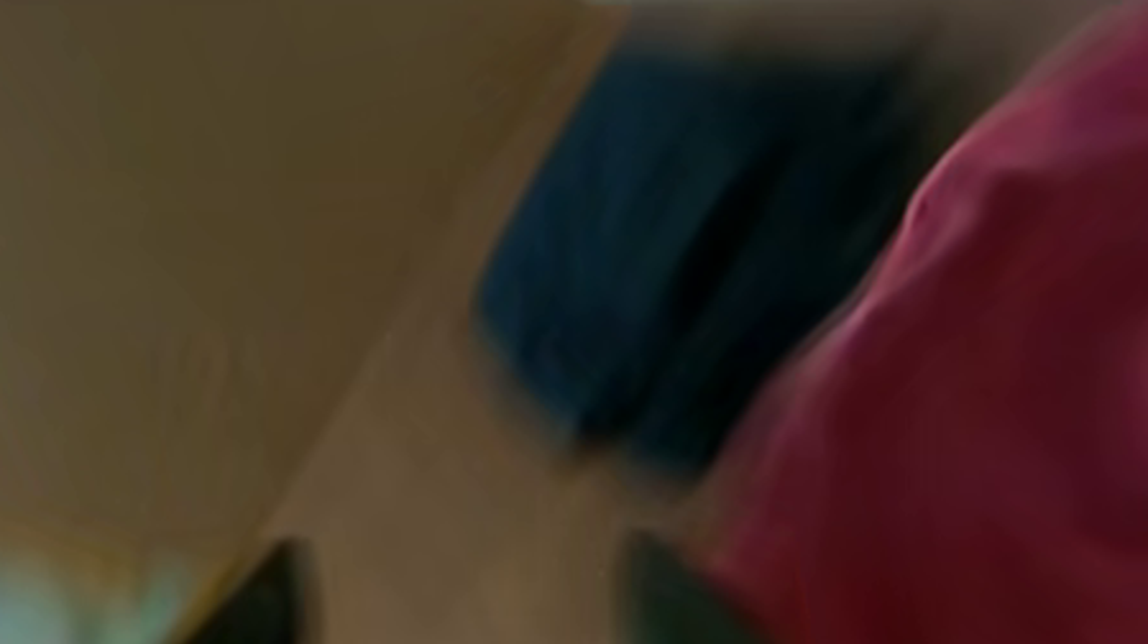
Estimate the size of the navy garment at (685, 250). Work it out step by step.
True size ~ 24.4 cm
Edge pixels: (575, 434), (796, 66)
Size in pixels = sqrt((796 - 575)**2 + (434 - 66)**2) = 429 px
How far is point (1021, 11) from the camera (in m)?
0.490
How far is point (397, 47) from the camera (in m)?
0.789
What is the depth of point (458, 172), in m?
0.849
